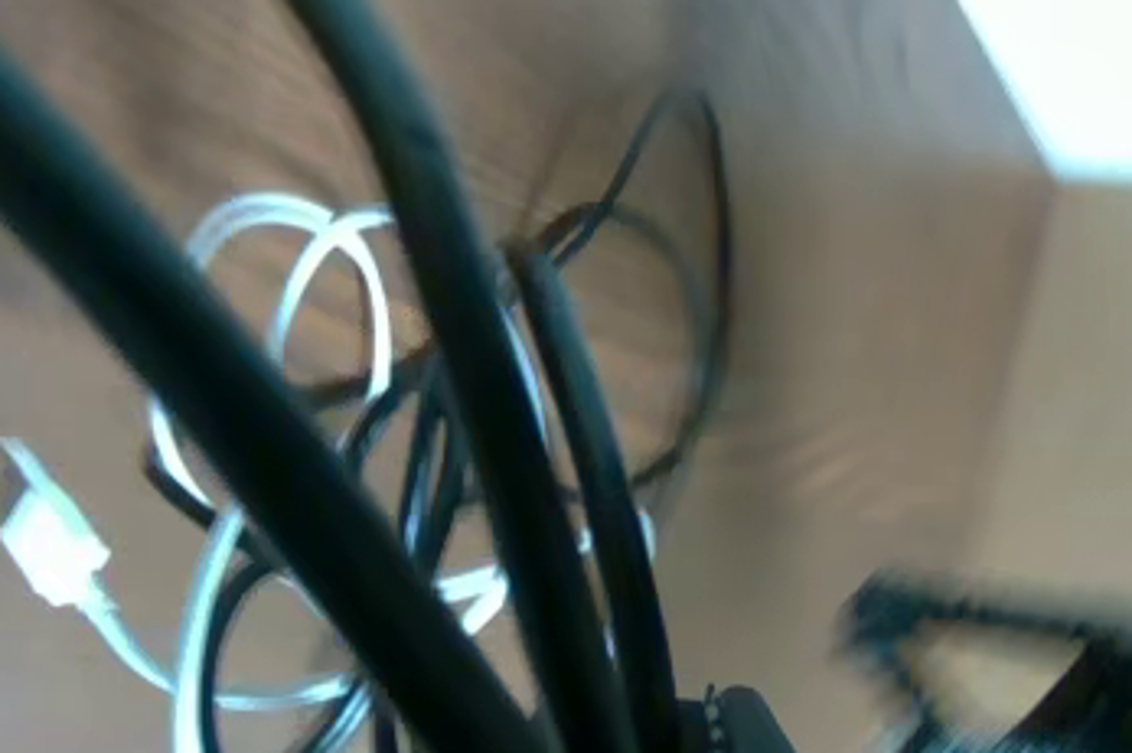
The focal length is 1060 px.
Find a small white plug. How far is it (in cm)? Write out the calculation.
Position in the image: (50, 539)
Edges: (7, 480), (93, 599)
Apparent span = √((93 - 7)² + (599 - 480)²) = 147 px
True span ≈ 3.9 cm
Distance = focal length · true span / apparent span = 1060 · 3.9 / 147 = 28.1 cm
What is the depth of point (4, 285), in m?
0.251
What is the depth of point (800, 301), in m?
0.598
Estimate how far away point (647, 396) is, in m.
0.487
